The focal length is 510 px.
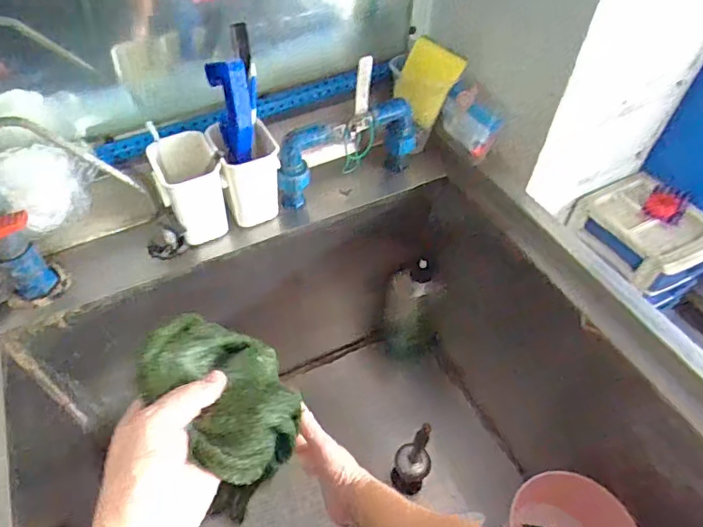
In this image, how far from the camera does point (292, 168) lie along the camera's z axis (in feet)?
2.120

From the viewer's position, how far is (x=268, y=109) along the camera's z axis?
0.710 m

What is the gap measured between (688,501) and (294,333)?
650 mm

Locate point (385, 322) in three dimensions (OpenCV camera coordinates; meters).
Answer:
(0.061, 0.111, 0.965)

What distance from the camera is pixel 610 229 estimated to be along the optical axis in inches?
31.53

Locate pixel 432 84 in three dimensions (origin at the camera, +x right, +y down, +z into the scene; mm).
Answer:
(107, -240, 694)

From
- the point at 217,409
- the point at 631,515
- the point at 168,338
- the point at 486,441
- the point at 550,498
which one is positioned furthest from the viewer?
the point at 486,441

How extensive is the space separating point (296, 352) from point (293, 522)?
0.313 meters

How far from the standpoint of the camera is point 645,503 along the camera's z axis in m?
0.640

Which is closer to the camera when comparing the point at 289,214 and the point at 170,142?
the point at 170,142

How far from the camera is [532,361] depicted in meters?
0.756

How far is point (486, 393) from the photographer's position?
90.8cm

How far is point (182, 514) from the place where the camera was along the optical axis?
0.302m

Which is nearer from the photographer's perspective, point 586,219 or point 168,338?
point 168,338

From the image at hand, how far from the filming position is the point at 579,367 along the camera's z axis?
2.152 feet

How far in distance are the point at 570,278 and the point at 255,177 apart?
0.392 metres

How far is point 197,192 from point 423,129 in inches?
13.36

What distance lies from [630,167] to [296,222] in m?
0.522

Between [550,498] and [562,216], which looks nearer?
[550,498]

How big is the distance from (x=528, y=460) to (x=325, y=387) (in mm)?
372

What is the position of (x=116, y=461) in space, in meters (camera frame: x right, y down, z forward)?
(-0.140, 0.118, 0.292)

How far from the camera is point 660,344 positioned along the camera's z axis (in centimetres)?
54.6

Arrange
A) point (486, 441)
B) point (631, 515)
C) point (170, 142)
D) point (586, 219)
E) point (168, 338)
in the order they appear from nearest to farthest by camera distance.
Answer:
point (168, 338) → point (170, 142) → point (631, 515) → point (586, 219) → point (486, 441)
